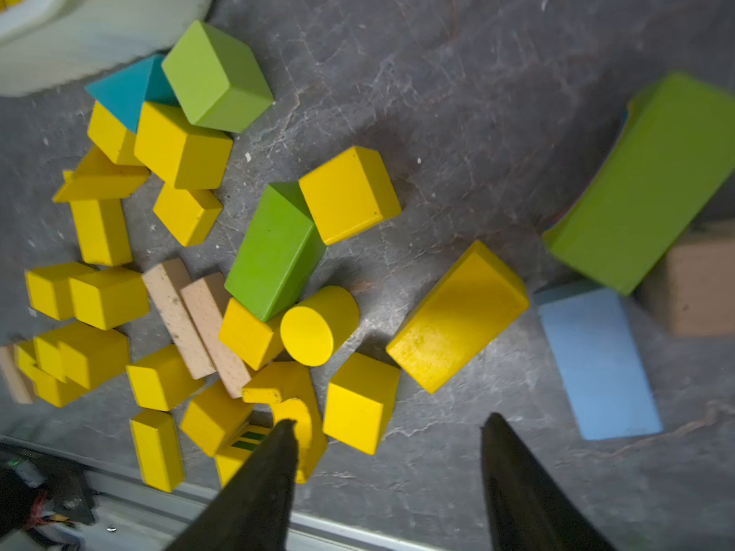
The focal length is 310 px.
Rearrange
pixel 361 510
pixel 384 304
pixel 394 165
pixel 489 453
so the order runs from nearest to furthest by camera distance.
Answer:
pixel 489 453, pixel 394 165, pixel 384 304, pixel 361 510

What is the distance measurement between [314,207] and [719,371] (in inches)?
6.98

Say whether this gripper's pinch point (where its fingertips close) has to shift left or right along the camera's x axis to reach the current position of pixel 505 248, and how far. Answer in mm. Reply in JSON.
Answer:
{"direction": "right", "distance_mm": 57}

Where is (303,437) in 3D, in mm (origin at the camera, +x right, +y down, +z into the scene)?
(-38, 92, 194)

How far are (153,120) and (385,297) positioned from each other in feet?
0.467

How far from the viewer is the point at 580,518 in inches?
2.38

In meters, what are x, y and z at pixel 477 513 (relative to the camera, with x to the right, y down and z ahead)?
(0.064, 0.128, 0.178)

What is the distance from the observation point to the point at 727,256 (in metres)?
0.086

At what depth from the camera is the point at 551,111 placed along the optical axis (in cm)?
11.7

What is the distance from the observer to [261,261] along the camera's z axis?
154 millimetres

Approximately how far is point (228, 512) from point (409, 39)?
6.32 inches

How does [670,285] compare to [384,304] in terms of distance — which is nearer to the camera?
[670,285]

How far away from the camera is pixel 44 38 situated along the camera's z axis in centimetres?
14.0

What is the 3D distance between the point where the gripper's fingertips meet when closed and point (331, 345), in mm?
61

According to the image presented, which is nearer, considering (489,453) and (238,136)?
(489,453)

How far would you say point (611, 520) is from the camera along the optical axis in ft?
0.489

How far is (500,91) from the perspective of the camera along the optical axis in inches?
4.79

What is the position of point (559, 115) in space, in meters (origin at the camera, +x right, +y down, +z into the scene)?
(0.076, -0.059, 0.116)

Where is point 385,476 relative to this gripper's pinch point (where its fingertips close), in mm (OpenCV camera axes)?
(6, 70, 101)

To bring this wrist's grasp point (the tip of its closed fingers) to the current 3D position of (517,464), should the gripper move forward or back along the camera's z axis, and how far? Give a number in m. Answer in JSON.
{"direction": "back", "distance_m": 0.021}

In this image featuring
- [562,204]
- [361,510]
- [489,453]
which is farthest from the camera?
[361,510]

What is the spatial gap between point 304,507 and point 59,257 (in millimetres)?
278

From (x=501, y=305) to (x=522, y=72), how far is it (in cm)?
8.7

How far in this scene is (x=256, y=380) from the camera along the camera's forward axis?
187mm

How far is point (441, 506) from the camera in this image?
18.7cm

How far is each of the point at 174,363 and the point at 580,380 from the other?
24.1cm

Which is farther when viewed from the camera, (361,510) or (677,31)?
(361,510)
